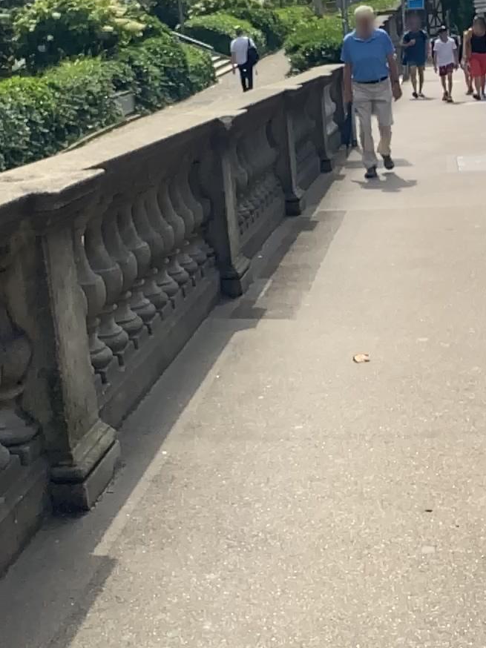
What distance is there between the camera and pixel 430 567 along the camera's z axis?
3.30 meters

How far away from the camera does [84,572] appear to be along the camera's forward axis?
3.36 m

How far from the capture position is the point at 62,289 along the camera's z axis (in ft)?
12.4

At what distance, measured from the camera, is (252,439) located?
4356mm

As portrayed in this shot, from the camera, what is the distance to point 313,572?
3310 mm

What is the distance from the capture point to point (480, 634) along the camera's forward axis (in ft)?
9.67

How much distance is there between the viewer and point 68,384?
3.83 meters

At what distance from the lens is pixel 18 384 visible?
361 centimetres
